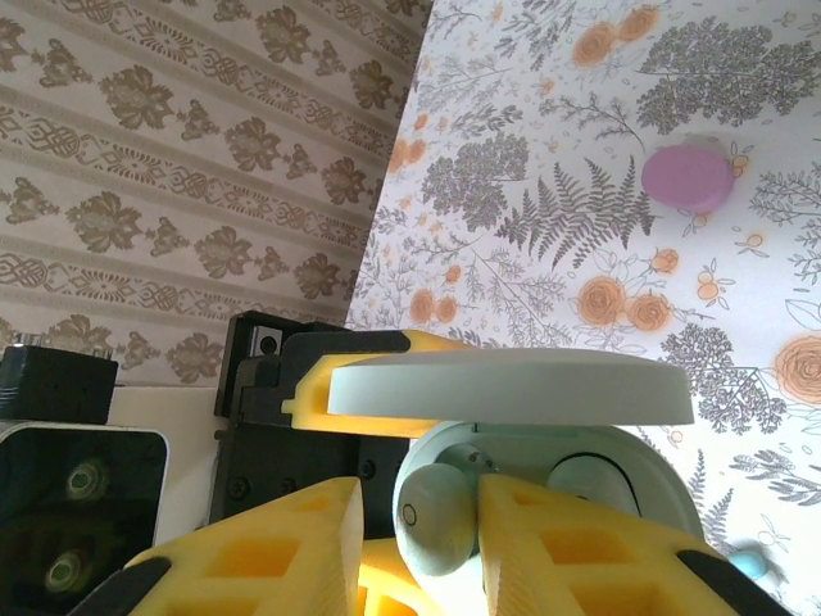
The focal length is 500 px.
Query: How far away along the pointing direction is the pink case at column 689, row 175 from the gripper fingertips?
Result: About 0.28 metres.
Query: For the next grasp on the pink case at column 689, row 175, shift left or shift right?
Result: Right.
